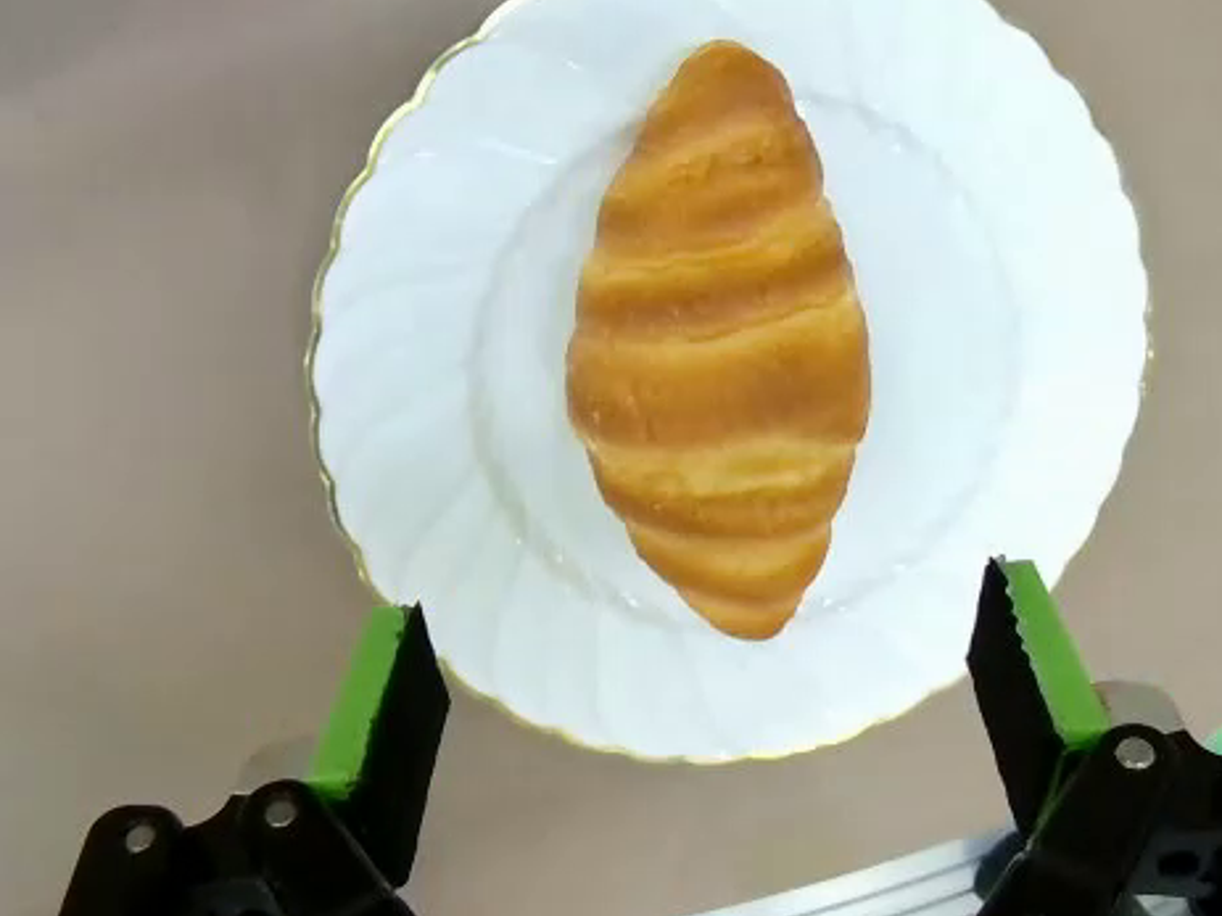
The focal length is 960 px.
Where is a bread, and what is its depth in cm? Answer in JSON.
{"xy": [716, 352], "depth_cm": 20.0}
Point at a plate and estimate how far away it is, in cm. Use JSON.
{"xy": [975, 188], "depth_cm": 23.4}
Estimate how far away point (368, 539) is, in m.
0.23
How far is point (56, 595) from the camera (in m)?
0.24
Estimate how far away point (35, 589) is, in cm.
23.7
